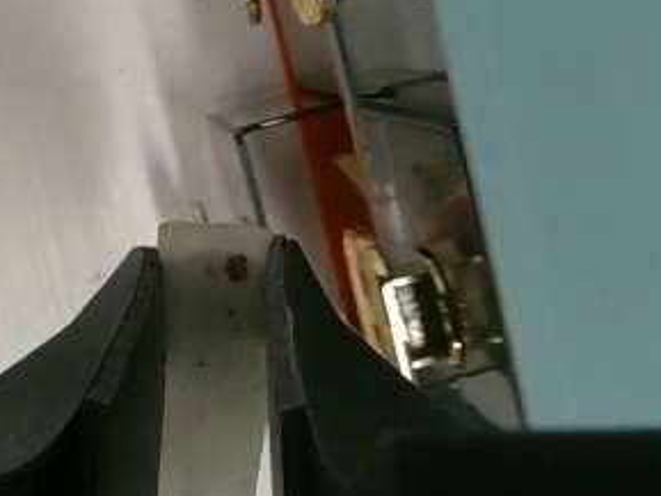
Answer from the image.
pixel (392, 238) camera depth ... 20 cm
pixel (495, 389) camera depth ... 17 cm
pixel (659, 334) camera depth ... 16 cm
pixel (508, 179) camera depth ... 15 cm
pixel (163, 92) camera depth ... 27 cm
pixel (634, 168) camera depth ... 15 cm
